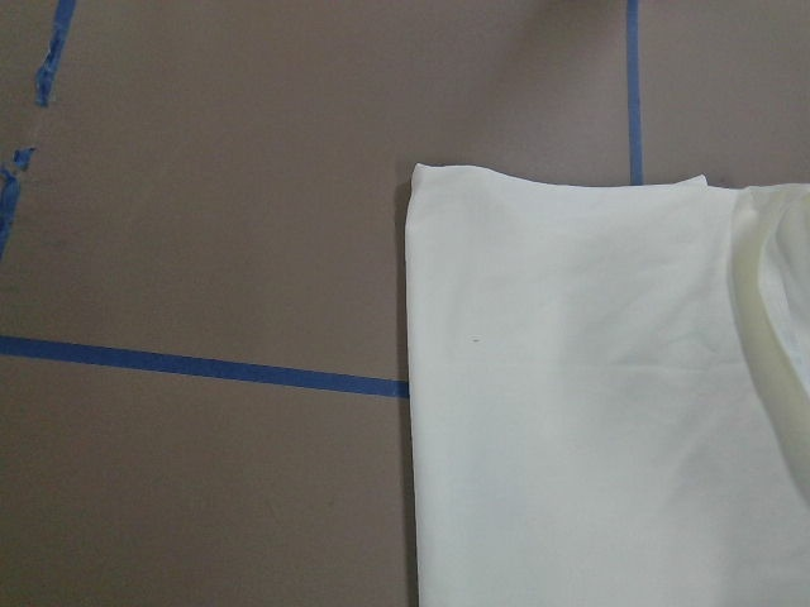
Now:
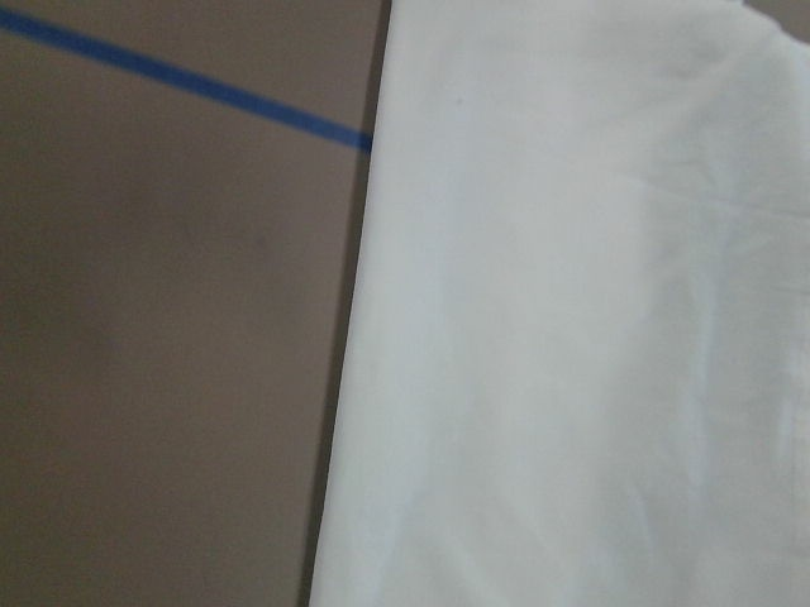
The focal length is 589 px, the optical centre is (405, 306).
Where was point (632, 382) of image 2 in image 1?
[678, 514]
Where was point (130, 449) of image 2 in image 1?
out of view
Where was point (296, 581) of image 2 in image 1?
out of view
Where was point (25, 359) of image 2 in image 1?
[134, 585]
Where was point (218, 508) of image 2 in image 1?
out of view
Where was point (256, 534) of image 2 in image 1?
out of view
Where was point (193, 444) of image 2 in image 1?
out of view
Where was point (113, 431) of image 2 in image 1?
out of view
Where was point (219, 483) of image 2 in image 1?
out of view
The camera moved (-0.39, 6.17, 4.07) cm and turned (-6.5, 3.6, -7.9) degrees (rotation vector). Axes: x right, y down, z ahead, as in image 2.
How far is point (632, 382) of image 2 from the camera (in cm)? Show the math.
Match in image 1: (678, 514)
Lens distortion: small
With the camera's turn undone = (678, 514) rotated by (6.5, -3.6, 7.9) degrees = (601, 468)
Disparity in y = 468 - 382 = 86 px
Pixels from centre = 468 - 306 = 162 px
Depth = (focal length · move down - pixels from centre · move ahead) / disparity = (589 · 6.17 - 162 · 4.07) / 86 = (3634.13 - 659.34) / 86 = 2974.79 / 86 = 34.6 cm
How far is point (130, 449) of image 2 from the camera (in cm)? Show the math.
Match in image 1: out of view, so can't triangulate
Depth ≈ 26.4 cm
